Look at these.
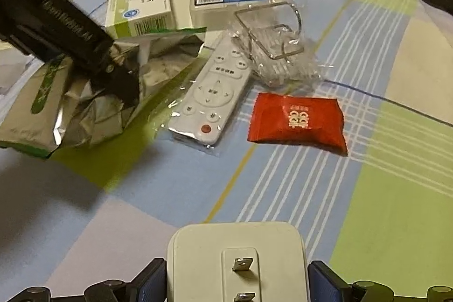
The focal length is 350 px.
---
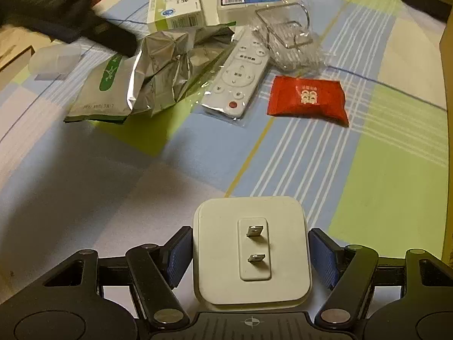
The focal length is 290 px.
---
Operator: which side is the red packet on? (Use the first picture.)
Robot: right
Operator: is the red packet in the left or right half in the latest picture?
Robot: right
